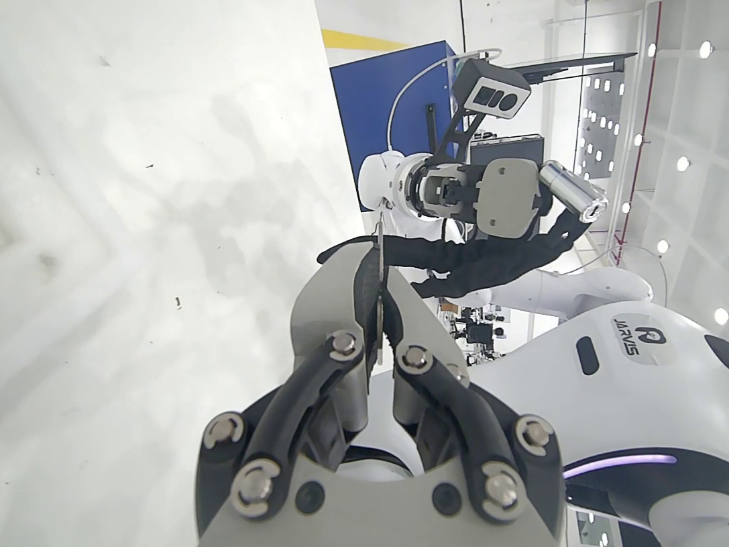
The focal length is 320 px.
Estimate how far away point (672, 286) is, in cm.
537.8
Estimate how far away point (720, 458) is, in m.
0.296
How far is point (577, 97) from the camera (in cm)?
564.4
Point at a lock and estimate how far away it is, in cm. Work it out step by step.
Location: (573, 196)
Edge pixels: (546, 162), (600, 214)
Apparent span = sqrt((600 - 546)^2 + (214 - 162)^2) = 75 px
Real span: about 5.4 cm
Depth = focal length * real span / apparent span = 320 * 5.4 / 75 = 23.0 cm
